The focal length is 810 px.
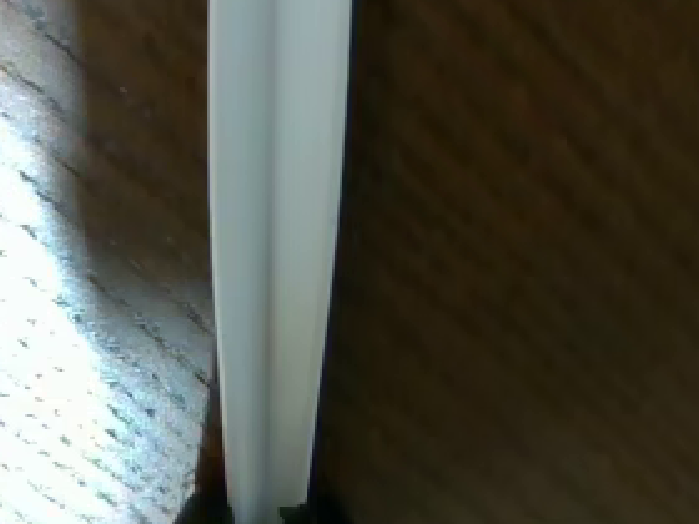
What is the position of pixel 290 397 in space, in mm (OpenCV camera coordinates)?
(-6, 14, 85)

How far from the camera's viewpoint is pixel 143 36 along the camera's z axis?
0.069 metres

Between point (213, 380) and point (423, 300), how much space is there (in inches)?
0.93

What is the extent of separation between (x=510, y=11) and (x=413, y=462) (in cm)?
4.9

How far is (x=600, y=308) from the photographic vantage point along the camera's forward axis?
0.084m

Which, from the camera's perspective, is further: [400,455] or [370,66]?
[400,455]

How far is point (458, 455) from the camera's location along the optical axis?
0.092 metres

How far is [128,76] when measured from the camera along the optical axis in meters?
0.070

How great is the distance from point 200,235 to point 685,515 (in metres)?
0.064

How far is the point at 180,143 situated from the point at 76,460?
4.1cm

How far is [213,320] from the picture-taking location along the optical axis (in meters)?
0.082

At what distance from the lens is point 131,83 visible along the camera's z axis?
70mm

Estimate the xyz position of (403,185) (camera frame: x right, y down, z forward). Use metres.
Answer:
(0.005, -0.007, 0.077)

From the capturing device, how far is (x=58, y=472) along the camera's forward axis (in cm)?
9.1

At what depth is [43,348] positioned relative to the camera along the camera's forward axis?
0.083m

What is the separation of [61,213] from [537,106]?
45mm

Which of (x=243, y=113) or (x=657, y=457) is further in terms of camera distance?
(x=657, y=457)

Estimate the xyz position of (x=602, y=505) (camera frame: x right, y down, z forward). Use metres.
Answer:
(0.028, 0.028, 0.096)

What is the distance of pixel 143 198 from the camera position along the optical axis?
2.98 inches

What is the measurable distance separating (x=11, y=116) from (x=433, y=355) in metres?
0.048

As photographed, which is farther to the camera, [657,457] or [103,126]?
[657,457]
